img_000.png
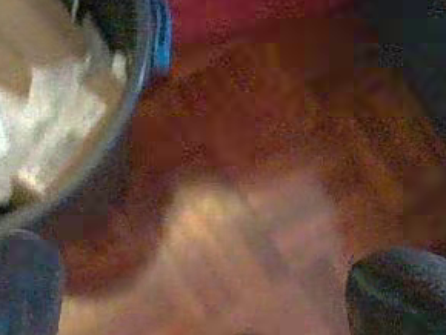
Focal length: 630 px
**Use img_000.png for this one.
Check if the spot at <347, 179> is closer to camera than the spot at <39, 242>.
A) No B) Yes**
A

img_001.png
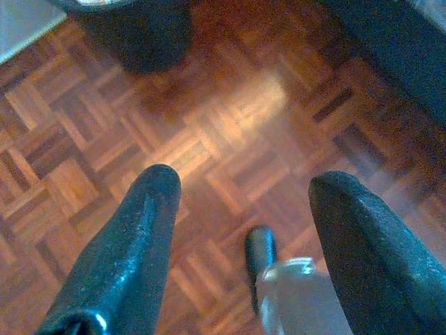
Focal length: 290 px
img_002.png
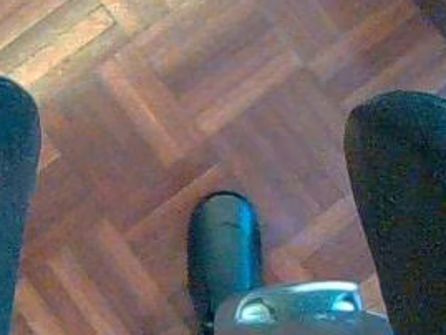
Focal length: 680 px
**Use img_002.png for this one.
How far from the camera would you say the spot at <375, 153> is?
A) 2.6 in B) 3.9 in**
B

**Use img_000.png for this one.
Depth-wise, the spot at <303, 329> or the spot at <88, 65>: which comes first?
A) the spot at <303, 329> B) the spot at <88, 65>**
B

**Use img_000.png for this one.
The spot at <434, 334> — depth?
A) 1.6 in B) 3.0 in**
B

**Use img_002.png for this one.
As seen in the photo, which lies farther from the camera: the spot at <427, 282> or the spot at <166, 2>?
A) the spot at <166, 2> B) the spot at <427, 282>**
A

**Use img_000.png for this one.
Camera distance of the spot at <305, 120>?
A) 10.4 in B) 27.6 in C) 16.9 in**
B

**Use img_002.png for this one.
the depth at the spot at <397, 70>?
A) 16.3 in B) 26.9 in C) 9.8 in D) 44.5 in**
B

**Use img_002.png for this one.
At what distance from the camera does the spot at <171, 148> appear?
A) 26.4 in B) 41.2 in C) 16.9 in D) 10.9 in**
A

